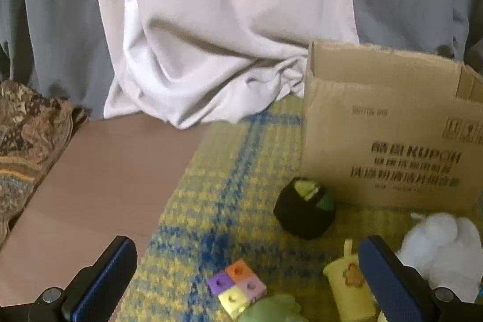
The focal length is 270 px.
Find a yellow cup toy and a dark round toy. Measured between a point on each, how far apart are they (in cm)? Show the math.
Yellow cup toy: pixel (352, 296), depth: about 19.5 cm
Dark round toy: pixel (303, 210), depth: about 24.9 cm
Gap in the image plane: about 7.5 cm
Depth gap = 24.9 - 19.5 = 5.4 cm
Total distance = sqrt(gap in the image plane^2 + depth gap^2) = sqrt(7.5^2 + 5.4^2) = 9.2 cm
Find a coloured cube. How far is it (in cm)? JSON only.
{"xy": [234, 300], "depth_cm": 21.7}
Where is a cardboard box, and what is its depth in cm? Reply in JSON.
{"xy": [399, 128], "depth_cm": 22.5}
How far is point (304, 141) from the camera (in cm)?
26.7
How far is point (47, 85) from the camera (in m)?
0.546
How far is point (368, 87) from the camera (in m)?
0.212
